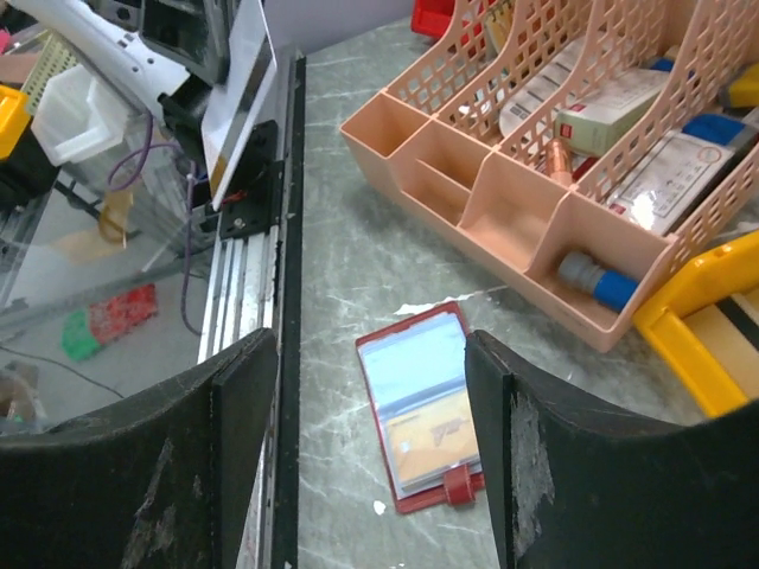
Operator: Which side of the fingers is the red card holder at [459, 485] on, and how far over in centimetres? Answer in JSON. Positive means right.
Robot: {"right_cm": 5.6}
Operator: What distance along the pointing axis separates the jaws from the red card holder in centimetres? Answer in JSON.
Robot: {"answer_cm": 2.0}
